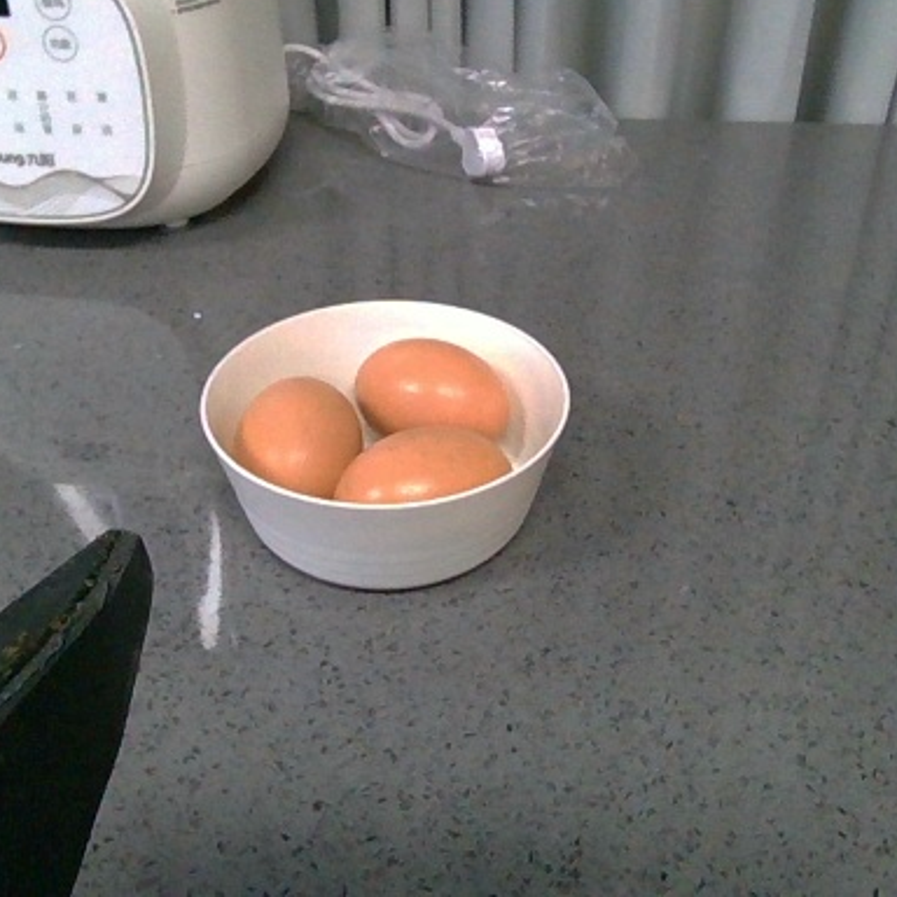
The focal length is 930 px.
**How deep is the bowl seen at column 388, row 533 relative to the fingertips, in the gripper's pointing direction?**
That'd be 124 millimetres.

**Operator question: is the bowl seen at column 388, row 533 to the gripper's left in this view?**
yep

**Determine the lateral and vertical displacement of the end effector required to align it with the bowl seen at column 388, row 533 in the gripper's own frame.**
The gripper should go 21 millimetres to the left and 106 millimetres down.

